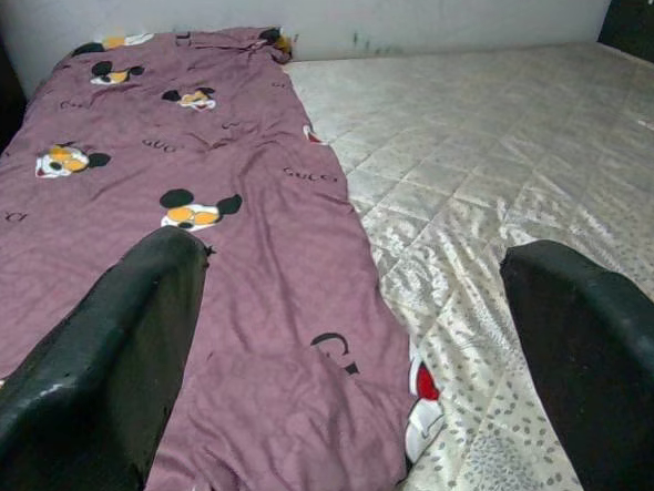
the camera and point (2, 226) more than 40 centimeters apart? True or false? true
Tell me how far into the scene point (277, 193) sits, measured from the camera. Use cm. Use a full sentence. Point (277, 193) is at a depth of 74.4 centimeters.
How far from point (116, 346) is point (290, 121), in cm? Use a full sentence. Between point (290, 121) and point (116, 346), the distance is 92.4 centimeters.
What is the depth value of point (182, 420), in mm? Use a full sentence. The camera sees point (182, 420) at a depth of 427 millimeters.
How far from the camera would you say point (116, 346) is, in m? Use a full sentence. Point (116, 346) is at a depth of 0.061 meters.
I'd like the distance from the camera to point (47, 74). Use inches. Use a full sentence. From where the picture was taken, point (47, 74) is about 48.1 inches away.
